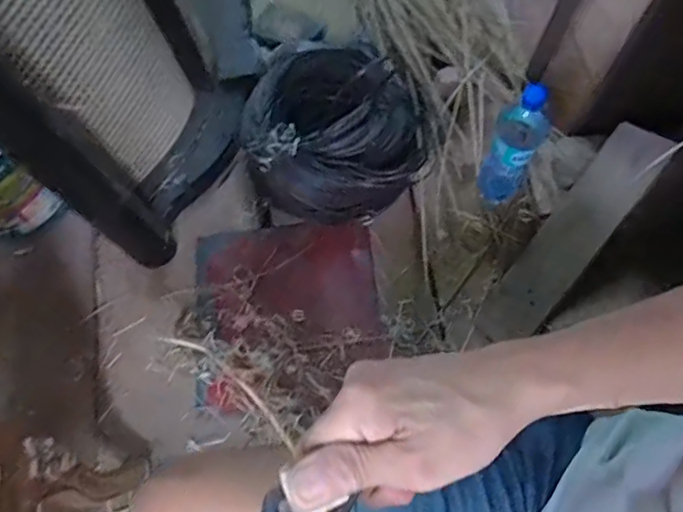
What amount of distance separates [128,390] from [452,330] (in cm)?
53.9

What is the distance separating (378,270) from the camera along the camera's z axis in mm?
983

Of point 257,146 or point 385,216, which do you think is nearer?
point 257,146

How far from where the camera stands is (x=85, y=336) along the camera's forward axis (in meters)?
0.948

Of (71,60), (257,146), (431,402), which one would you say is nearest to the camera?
(431,402)

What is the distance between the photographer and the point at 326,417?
27.6cm

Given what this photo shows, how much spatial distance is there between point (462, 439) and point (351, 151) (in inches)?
25.75

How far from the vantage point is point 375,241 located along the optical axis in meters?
1.002

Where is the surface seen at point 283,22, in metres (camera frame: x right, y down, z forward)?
(-0.114, -0.462, 1.105)

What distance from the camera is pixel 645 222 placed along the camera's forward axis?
0.827m

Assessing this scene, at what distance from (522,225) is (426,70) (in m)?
0.328

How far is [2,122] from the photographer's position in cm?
64.5

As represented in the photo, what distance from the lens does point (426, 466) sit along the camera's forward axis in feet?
0.832

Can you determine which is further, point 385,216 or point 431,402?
point 385,216

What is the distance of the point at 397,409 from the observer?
0.867 feet

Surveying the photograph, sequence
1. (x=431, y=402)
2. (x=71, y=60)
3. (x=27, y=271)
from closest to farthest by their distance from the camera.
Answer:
1. (x=431, y=402)
2. (x=71, y=60)
3. (x=27, y=271)

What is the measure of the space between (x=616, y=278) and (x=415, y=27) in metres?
0.563

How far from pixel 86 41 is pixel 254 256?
1.381 ft

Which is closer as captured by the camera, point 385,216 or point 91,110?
point 91,110

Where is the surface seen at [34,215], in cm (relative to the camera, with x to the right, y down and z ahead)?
(-53.0, -7.0, 96.9)

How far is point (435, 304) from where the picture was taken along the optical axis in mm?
931

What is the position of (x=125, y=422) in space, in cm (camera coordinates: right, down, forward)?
(-34.6, 26.7, 89.7)

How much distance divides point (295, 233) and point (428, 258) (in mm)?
239
